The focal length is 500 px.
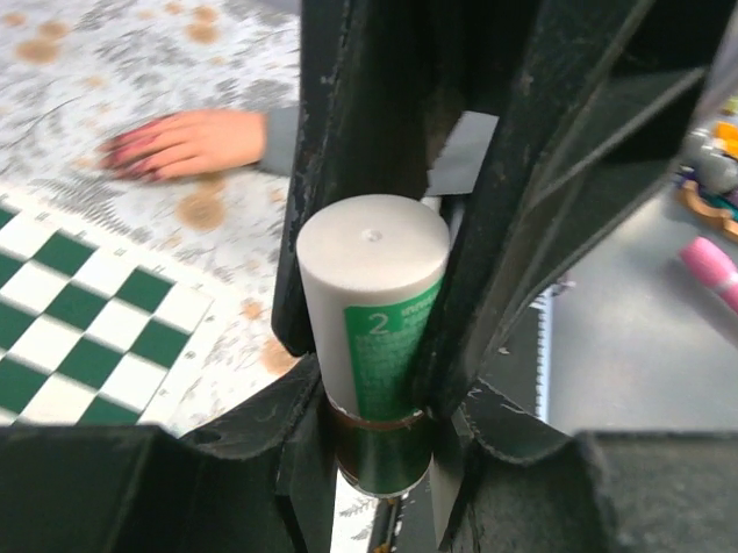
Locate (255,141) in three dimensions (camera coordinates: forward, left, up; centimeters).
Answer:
(52.2, 11.7, 14.0)

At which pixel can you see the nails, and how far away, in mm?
[134, 155], 491 mm

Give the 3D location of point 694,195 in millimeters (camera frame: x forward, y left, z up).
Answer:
(723, -488, 121)

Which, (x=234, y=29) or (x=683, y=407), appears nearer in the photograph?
(x=683, y=407)

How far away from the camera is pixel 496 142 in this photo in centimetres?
7.0

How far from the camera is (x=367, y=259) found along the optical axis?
74mm

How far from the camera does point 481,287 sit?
0.074 meters

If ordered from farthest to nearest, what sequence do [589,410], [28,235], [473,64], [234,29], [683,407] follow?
[234,29] → [683,407] → [589,410] → [28,235] → [473,64]

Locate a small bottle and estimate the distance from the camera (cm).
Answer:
(378, 310), 7.3 cm

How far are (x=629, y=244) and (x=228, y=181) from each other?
0.511m

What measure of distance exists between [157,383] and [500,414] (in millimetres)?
378

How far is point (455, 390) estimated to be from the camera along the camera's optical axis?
0.085 meters

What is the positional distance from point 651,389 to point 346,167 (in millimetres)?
566

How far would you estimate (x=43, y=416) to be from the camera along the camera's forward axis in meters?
0.372

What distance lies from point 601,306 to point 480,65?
531 millimetres

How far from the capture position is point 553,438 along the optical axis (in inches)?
2.90

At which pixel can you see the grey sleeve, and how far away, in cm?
[279,123], 53.1 cm

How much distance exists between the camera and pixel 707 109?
0.686m

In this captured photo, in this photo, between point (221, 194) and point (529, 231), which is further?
point (221, 194)

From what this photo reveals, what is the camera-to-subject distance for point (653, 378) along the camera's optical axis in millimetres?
543
